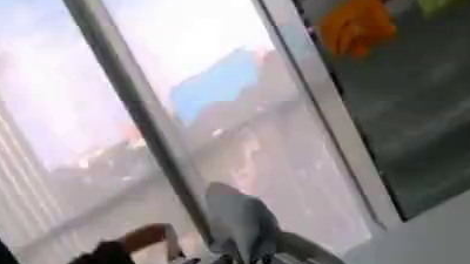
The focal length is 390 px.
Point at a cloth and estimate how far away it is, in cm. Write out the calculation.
Position in the image: (356, 27)
Edge pixels: (341, 5), (371, 48)
Size in the image = sqrt((371 - 341)^2 + (48 - 5)^2) = 52 px
True size ≈ 14.5 cm
Depth = focal length * true size / size in the image = 390 * 14.5 / 52 = 108.8 cm
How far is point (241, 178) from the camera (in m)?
1.780
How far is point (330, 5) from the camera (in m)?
1.433
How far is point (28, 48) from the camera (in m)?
1.761
